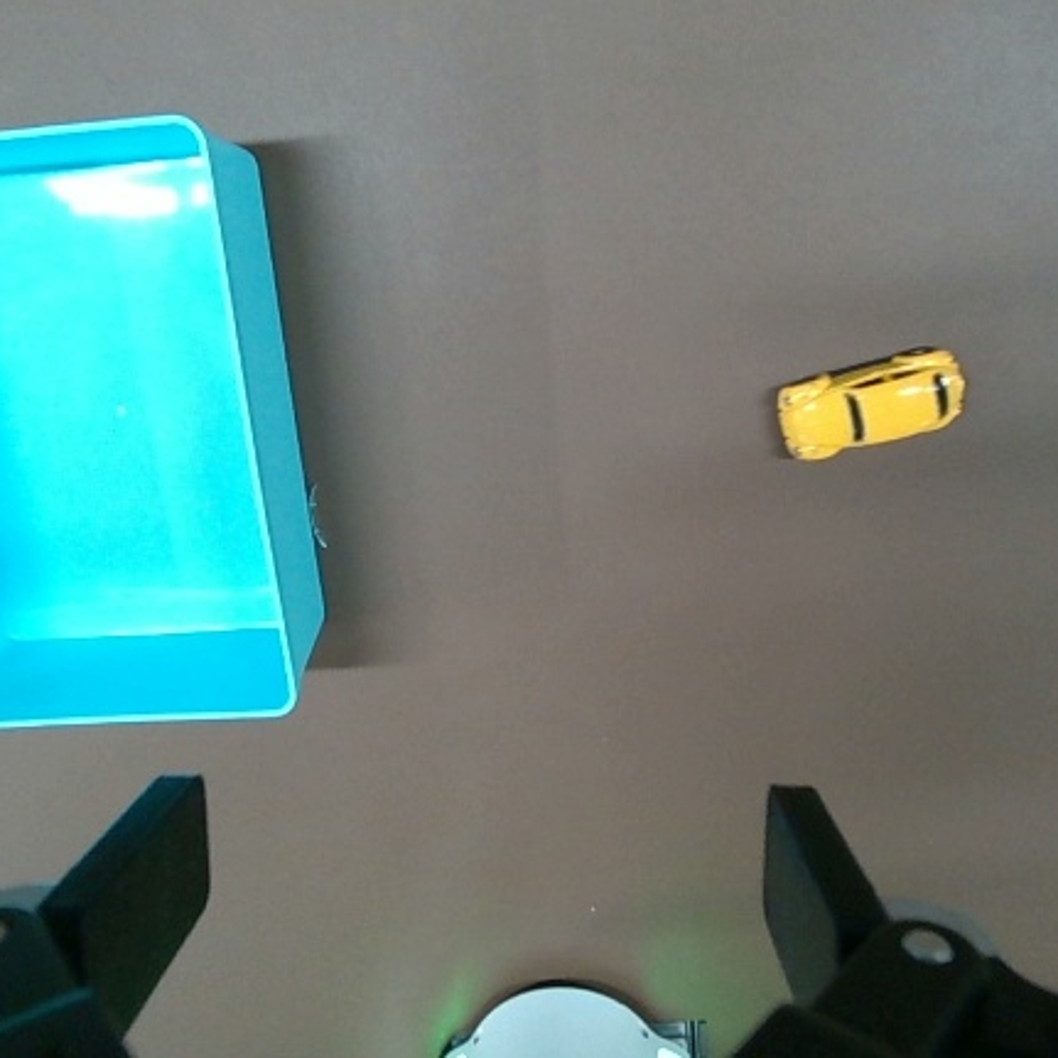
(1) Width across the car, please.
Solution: Around 0.048 m.
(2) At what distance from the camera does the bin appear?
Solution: Around 0.540 m.
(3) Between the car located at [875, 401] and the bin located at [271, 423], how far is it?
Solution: Around 0.343 m.
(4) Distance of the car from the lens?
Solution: Around 0.540 m.
